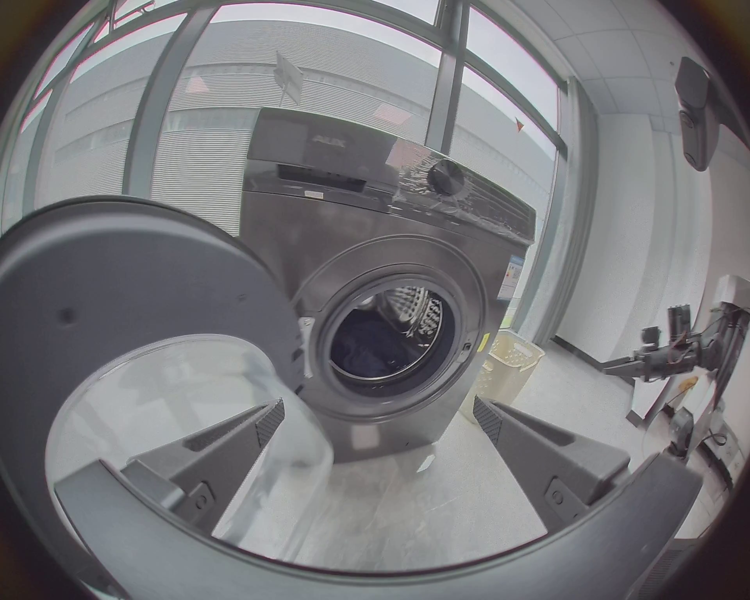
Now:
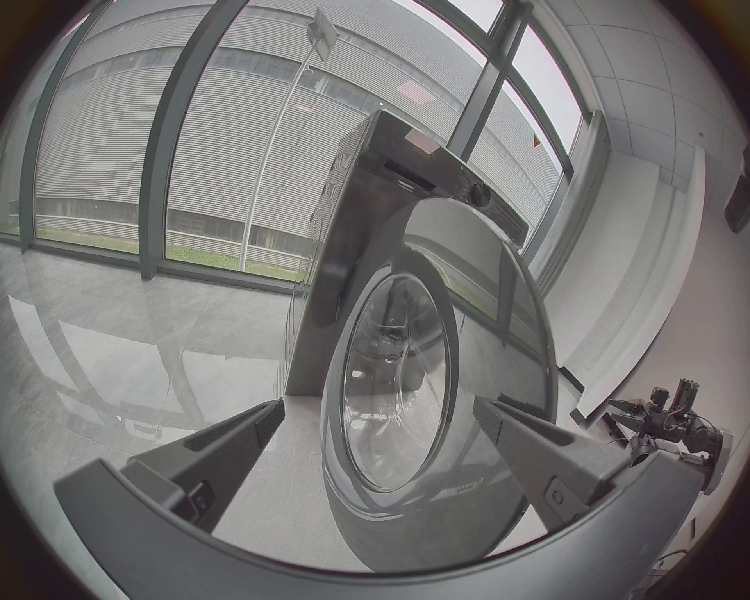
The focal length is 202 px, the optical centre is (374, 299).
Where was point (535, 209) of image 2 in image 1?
[538, 199]
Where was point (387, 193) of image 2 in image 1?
[297, 218]
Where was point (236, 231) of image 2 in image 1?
hidden
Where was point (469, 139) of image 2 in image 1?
[442, 143]
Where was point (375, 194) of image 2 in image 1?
[280, 224]
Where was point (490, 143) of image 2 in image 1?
[470, 142]
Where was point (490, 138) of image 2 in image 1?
[468, 137]
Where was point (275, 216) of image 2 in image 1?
hidden
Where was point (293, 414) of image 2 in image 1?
[282, 492]
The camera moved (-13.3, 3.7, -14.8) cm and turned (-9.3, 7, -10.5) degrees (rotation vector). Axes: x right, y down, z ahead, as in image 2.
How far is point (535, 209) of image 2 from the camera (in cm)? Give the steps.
Match in image 1: (538, 199)
Lens distortion: too large to triangulate
Estimated depth ≈ 148.4 cm
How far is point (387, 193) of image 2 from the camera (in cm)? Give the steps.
Match in image 1: (297, 218)
Lens distortion: too large to triangulate
Estimated depth ≈ 36.6 cm
